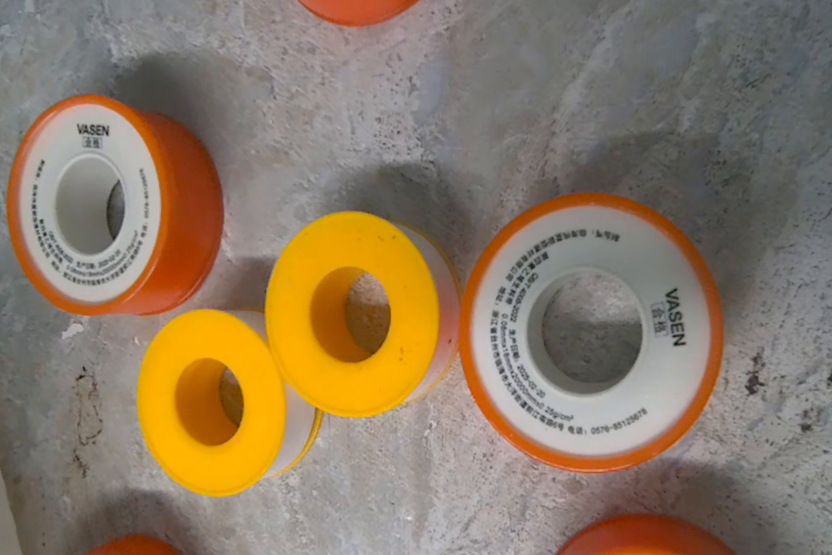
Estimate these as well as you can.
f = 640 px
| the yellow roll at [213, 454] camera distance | 206 mm |
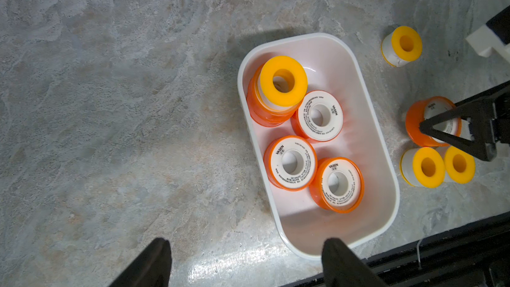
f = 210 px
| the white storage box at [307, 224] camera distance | 285 mm |
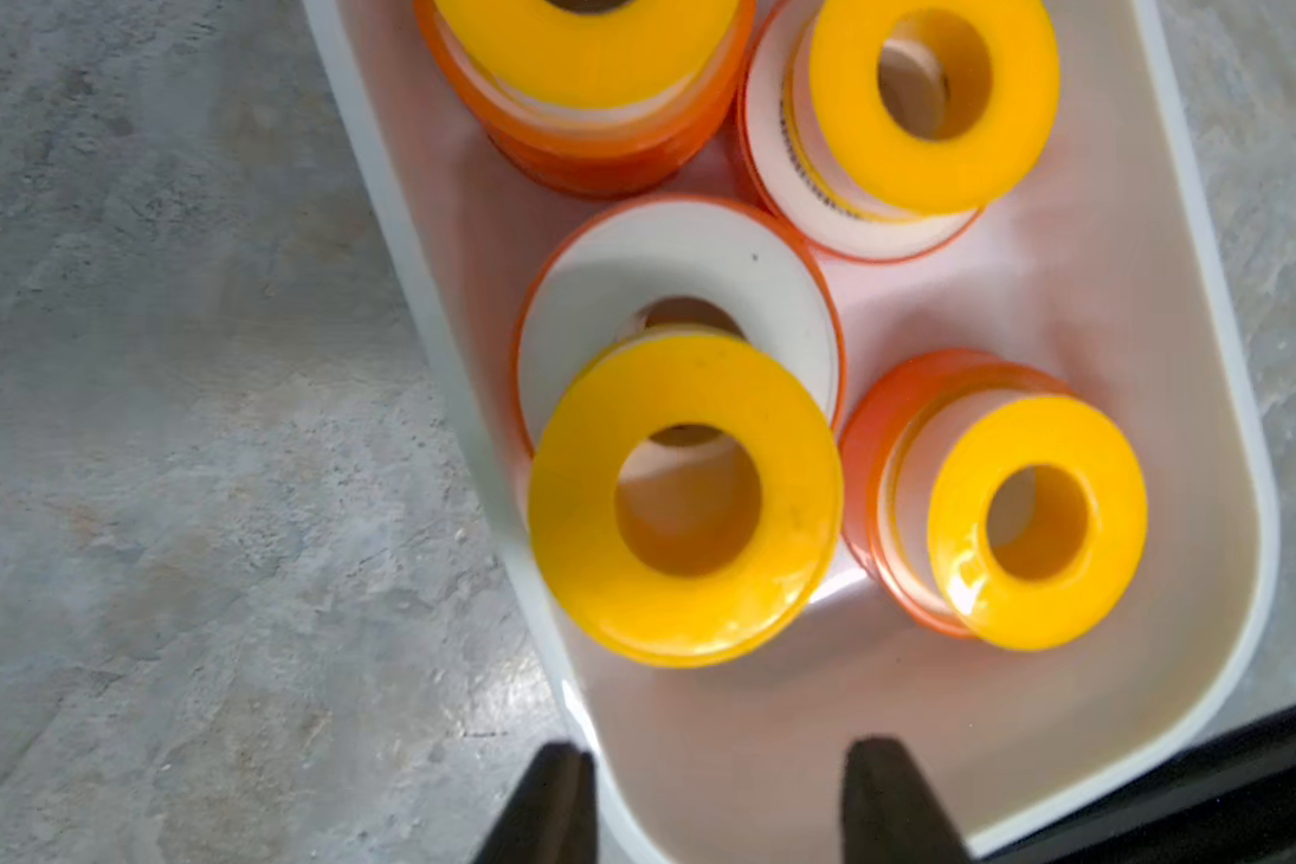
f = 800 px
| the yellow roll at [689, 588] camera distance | 145 mm |
